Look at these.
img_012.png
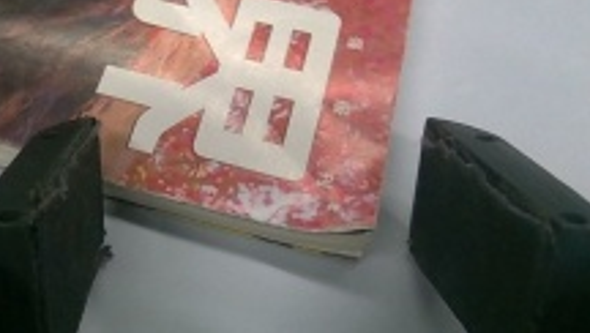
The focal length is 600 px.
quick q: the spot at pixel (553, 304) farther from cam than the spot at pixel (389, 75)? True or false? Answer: False
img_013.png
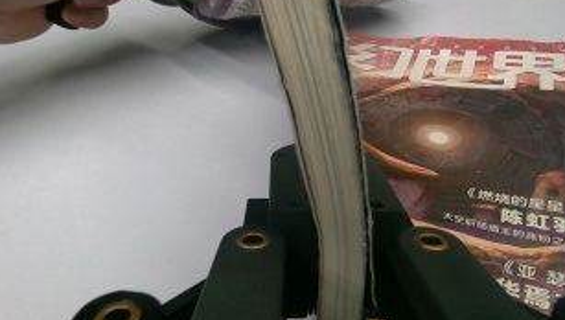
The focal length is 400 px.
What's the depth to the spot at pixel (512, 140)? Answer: 18.4cm
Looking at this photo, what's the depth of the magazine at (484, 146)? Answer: 18.3cm
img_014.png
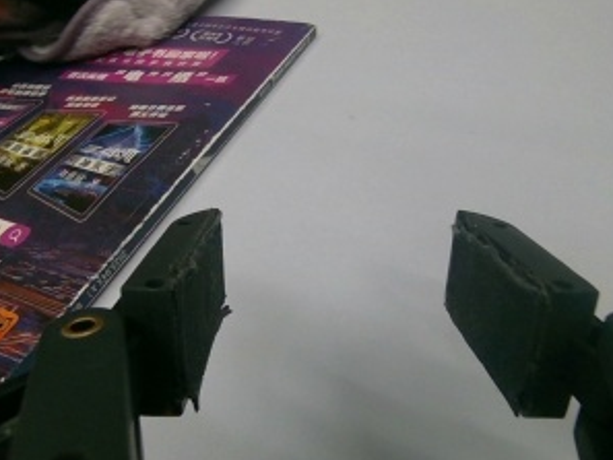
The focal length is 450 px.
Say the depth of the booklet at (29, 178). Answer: 20.3cm
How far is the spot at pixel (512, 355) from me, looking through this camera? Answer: 7.9cm
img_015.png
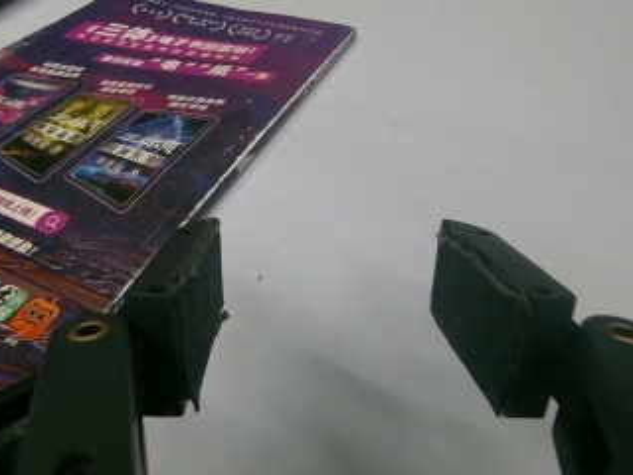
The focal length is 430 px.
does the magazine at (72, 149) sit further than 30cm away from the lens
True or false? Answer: False
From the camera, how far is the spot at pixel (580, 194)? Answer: 17.9cm
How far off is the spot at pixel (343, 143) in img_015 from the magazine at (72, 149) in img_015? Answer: 12.5cm
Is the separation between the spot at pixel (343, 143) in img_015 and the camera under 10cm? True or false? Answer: False
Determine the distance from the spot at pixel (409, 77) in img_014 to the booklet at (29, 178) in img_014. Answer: 19.7cm
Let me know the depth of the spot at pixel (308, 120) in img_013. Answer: 6.2cm
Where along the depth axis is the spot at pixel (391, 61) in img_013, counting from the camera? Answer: 24.9cm
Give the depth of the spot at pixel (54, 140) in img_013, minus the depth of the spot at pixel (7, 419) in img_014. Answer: 16.5cm
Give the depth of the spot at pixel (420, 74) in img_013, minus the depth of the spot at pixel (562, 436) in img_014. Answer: 11.8cm
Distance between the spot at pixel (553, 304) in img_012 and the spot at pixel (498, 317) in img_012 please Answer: 0.8cm
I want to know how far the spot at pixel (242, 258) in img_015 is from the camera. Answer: 15.8cm
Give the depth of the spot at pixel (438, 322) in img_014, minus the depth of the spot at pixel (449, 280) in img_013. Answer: 7.9cm
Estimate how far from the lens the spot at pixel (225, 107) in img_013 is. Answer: 24.1cm
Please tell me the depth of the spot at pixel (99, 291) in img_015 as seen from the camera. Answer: 14.0cm
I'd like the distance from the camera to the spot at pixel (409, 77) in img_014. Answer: 24.4cm
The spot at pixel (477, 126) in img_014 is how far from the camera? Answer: 20.9cm
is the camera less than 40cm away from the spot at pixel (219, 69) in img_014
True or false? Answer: True
